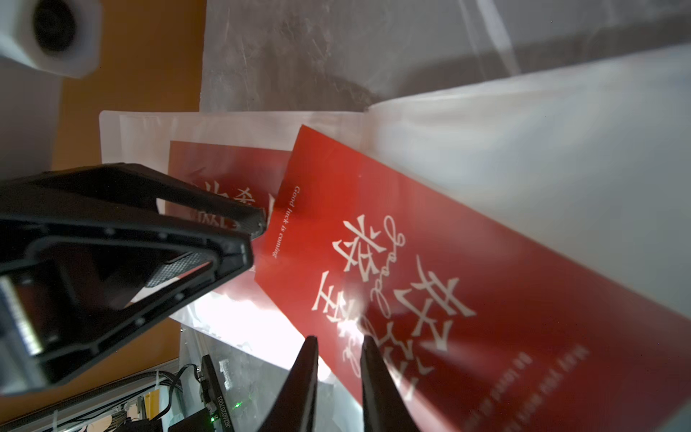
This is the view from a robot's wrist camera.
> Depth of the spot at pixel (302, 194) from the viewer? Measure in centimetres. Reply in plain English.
The distance between the lens and the spot at pixel (302, 194) is 13.3 cm.
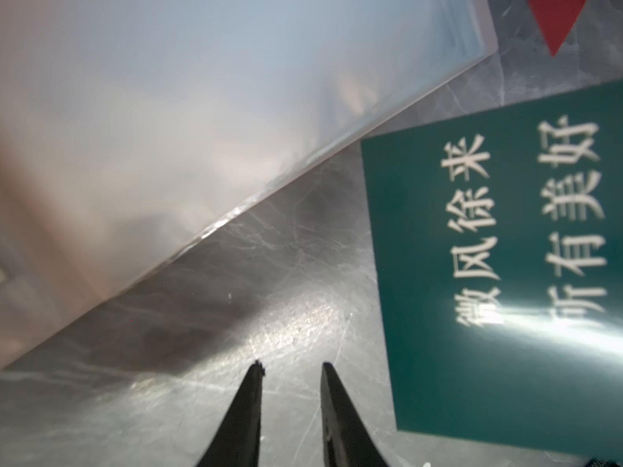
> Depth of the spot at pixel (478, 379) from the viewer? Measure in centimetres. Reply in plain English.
The distance between the lens and the spot at pixel (478, 379) is 7.9 cm.
